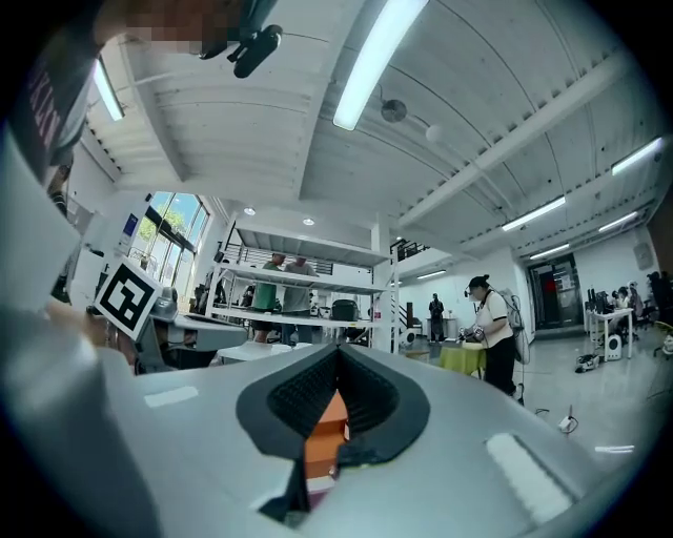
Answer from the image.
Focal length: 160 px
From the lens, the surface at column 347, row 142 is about 1.51 m away.
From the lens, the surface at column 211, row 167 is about 1.75 m away.
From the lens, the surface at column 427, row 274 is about 5.02 m away.
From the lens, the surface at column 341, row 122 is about 1.01 m away.
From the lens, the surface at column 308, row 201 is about 2.37 m away.
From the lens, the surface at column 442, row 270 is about 4.61 m away.
